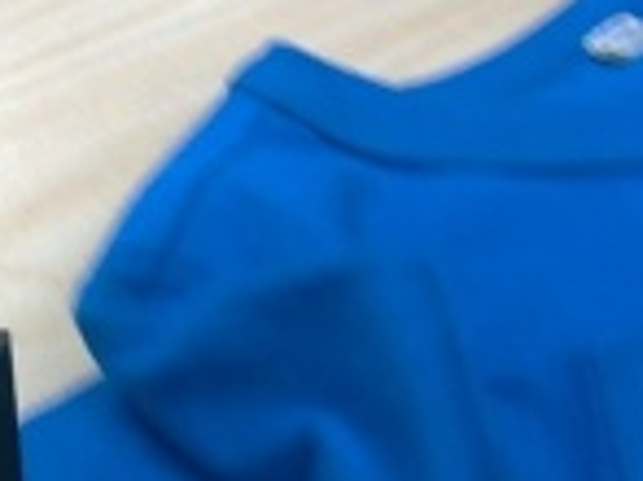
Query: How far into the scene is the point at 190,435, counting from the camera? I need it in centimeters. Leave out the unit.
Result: 13.3
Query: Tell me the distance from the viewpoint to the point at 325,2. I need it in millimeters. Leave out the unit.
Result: 224
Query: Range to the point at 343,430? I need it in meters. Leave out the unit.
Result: 0.129
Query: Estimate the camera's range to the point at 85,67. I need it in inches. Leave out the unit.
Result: 8.1
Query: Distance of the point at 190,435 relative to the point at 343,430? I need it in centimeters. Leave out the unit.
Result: 2.2
